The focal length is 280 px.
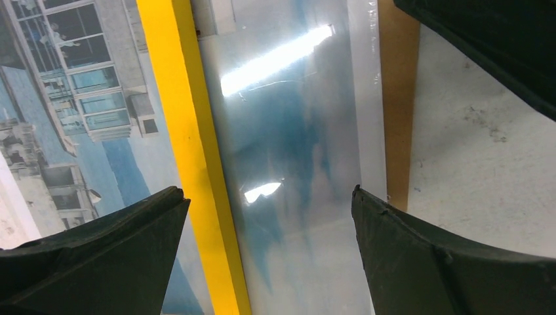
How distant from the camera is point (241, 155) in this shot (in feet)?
0.60

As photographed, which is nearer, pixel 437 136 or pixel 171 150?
pixel 437 136

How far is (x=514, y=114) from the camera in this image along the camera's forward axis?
0.15 meters

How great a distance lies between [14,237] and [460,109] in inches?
14.39

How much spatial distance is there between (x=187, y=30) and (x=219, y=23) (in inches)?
0.74

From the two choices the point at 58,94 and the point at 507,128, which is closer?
the point at 507,128

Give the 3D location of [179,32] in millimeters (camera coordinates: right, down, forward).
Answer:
(-49, -65, 143)

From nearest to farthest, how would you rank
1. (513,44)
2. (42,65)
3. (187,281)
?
(513,44) < (42,65) < (187,281)

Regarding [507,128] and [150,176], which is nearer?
[507,128]

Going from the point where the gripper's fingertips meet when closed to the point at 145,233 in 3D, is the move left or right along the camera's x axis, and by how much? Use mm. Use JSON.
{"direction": "left", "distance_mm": 43}

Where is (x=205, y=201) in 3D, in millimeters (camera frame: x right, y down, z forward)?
(-43, 25, 174)

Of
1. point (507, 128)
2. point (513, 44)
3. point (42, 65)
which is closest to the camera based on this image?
point (513, 44)

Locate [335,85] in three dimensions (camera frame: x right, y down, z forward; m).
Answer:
(0.033, -0.042, 0.158)

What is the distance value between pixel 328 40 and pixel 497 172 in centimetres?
12.2

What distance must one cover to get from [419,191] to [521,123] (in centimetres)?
6.2

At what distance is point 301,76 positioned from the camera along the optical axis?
16.0 centimetres

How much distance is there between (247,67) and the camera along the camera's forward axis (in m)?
0.16

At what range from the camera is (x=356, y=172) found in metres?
0.17

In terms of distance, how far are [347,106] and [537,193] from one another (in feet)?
0.39

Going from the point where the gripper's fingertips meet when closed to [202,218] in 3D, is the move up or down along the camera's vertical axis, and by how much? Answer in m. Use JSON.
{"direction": "down", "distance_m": 0.019}

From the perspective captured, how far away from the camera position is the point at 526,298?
47 millimetres

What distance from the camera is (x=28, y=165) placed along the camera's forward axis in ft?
0.72

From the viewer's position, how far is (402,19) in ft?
0.47

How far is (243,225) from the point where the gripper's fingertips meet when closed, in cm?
6.3

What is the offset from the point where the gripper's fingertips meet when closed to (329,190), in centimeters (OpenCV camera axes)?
(3.9, 0.2, 3.2)

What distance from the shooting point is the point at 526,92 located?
87mm

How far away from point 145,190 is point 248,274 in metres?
0.10
